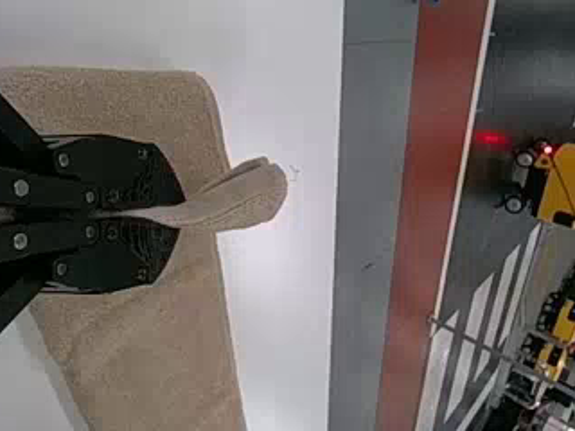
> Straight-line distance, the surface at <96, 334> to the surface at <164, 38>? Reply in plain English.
The surface at <164, 38> lies at a distance from the surface at <96, 334> of about 25.5 centimetres.
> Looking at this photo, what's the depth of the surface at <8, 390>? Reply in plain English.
The scene depth at the surface at <8, 390> is 31.7 centimetres.
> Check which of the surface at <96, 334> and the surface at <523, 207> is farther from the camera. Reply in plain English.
Looking at the surface at <96, 334> and the surface at <523, 207>, the one further back is the surface at <523, 207>.
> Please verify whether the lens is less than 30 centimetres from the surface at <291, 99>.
No
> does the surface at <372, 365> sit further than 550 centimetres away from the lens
No
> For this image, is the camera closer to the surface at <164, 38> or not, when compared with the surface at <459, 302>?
Yes
